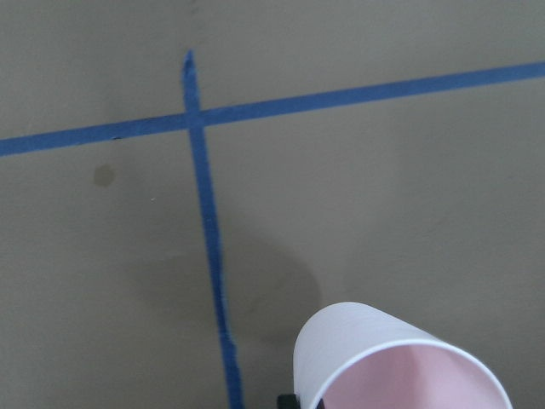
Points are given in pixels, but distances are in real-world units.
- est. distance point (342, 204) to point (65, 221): 17.4 cm.
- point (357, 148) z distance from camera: 25.7 cm.
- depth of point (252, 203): 25.3 cm.
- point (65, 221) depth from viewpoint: 24.3 cm.
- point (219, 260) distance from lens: 25.2 cm.
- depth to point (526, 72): 26.5 cm.
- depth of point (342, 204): 25.7 cm.
